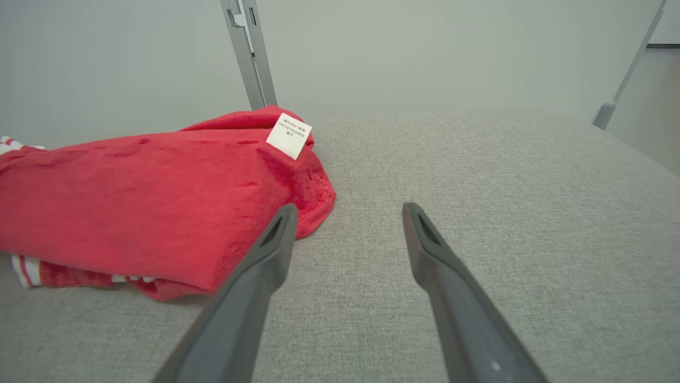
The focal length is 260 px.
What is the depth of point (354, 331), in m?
0.151
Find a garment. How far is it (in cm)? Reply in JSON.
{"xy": [152, 206], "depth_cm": 16.4}
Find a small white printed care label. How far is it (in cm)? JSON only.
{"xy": [287, 139], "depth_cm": 20.3}
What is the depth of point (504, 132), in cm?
32.9
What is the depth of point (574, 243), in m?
0.188
